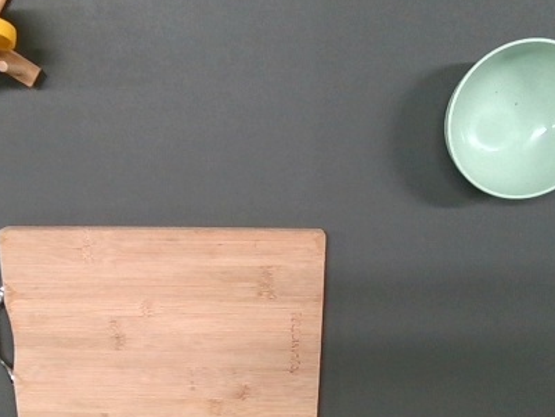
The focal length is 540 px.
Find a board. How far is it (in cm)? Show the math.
Location: (158, 334)
Opposite edges: (12, 332), (320, 337)
Size in pixels = √((320 - 12)² + (337 - 332)²) = 308 px
Real size ≈ 32.3 cm
Distance from the camera = focal length · real size / size in pixels = 540 · 32.3 / 308 = 56.6 cm
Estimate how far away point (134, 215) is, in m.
0.544
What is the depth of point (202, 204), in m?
0.539
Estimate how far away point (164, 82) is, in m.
0.512
